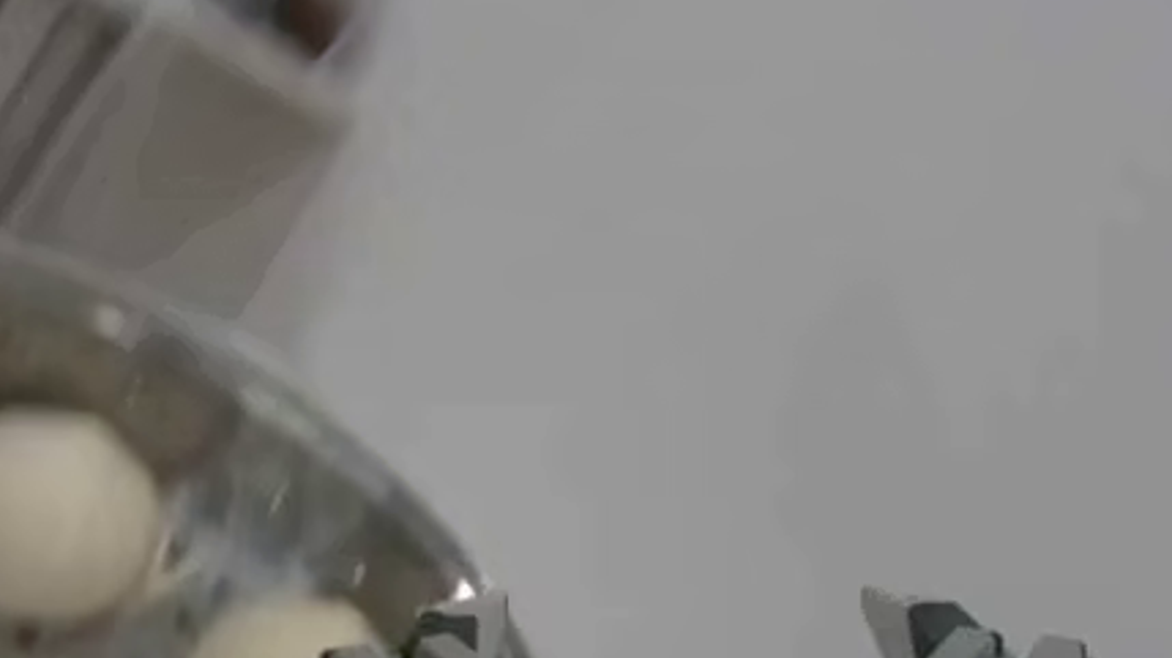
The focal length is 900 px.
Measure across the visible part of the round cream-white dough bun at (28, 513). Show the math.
True size ≈ 7.2 cm
Opposite edges: (28, 410), (28, 621)
Size in pixels = 621 − 410 = 211 px
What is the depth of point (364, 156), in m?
0.942
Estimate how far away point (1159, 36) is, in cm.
51.1
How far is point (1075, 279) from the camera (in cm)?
49.5
